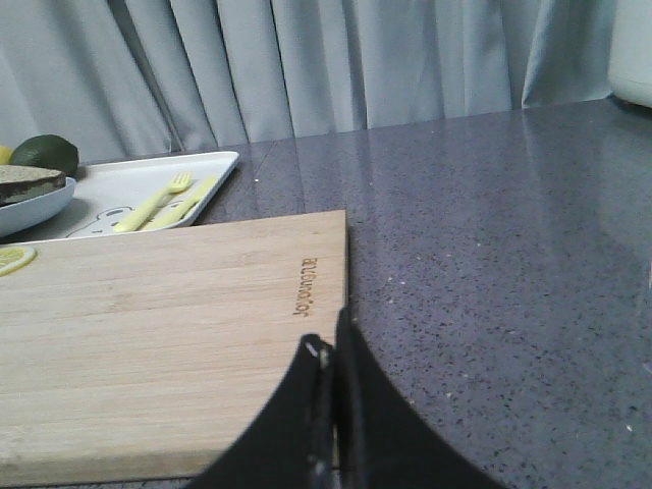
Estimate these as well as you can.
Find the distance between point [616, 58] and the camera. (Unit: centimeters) 60.1cm
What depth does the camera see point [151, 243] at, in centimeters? 40.0cm
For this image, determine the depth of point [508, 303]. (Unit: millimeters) 289mm
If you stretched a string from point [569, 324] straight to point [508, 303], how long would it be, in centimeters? 3.4cm
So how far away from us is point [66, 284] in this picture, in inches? 13.8in
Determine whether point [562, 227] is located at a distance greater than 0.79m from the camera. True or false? False
